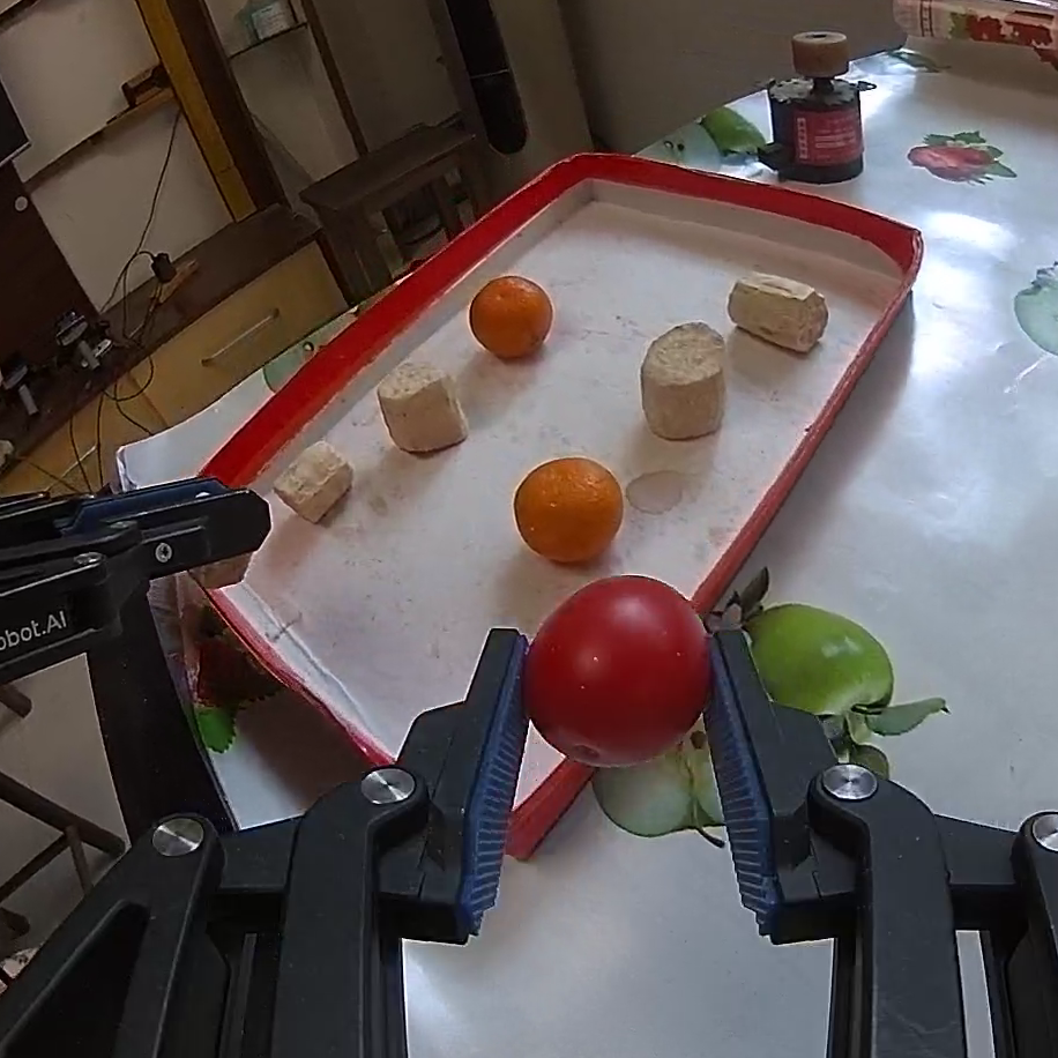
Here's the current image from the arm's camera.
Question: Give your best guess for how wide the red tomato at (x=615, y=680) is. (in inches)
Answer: around 1.2 in

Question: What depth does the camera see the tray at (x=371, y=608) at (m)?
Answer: around 0.239 m

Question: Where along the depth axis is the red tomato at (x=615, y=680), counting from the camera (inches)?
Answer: around 4.0 in

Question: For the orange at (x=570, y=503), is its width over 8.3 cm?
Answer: no

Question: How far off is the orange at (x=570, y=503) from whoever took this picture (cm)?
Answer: around 22.0 cm

